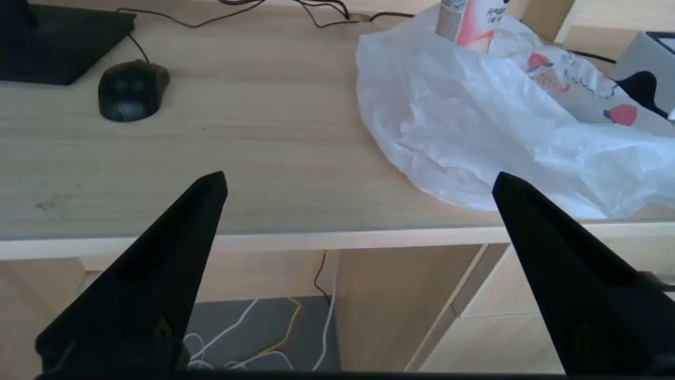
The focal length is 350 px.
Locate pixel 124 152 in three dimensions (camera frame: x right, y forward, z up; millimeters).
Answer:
(-172, 275, 34)

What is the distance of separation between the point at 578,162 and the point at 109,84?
36.5cm

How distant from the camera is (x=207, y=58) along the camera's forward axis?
0.406 m

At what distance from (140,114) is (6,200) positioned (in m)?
0.118

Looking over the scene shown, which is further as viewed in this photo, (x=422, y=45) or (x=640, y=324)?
(x=422, y=45)

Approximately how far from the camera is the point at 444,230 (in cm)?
24.9

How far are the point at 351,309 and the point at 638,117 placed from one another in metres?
0.666

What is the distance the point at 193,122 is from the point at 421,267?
0.309m

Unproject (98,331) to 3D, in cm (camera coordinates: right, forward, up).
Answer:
(-4.6, 6.6, -2.6)

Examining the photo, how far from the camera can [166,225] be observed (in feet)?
0.309

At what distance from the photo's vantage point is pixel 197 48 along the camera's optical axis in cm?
42.3

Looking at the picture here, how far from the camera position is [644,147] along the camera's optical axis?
0.618 ft

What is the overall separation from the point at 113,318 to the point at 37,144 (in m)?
0.290

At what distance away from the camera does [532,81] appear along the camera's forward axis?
0.219 m

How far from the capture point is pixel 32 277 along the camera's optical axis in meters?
0.710

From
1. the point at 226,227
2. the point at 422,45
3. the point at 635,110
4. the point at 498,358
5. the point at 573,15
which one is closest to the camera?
the point at 226,227

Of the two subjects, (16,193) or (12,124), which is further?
(12,124)

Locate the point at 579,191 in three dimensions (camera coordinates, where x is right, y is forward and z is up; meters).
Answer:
(0.148, 0.212, 0.002)

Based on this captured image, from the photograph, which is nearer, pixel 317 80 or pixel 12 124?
pixel 12 124

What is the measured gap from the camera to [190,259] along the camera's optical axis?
9.6cm

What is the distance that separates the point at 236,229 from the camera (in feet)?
0.753

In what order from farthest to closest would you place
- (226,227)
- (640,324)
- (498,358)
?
1. (498,358)
2. (226,227)
3. (640,324)

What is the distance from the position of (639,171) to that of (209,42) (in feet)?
1.477
